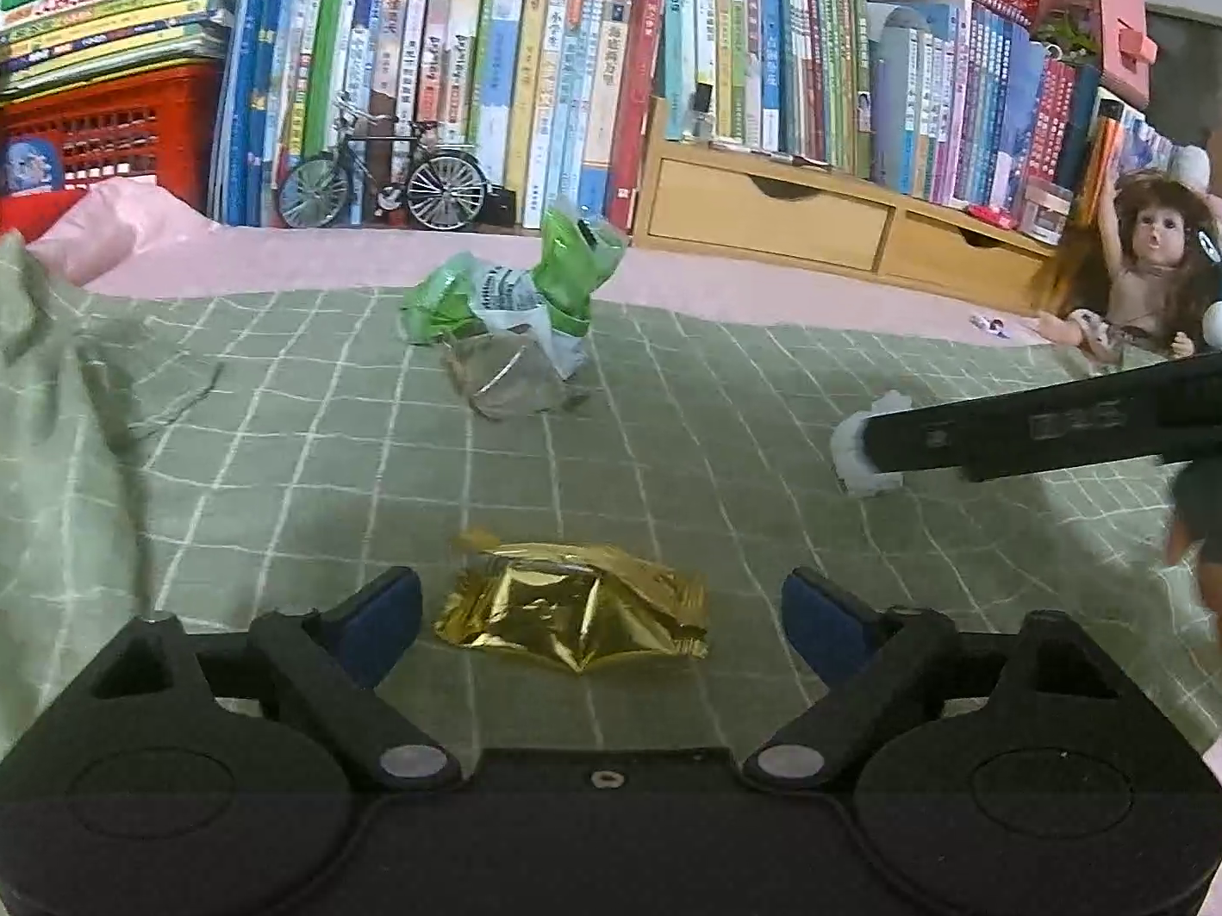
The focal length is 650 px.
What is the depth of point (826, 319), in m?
0.433
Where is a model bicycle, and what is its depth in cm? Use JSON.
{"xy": [383, 174], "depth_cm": 47.5}
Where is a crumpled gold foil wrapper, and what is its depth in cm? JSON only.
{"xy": [576, 618], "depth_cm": 15.5}
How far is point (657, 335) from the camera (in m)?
0.358
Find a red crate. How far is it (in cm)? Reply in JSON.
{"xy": [102, 135], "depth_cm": 35.7}
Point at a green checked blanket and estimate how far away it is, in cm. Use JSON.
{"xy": [266, 480], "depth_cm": 19.8}
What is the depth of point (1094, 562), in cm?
22.8
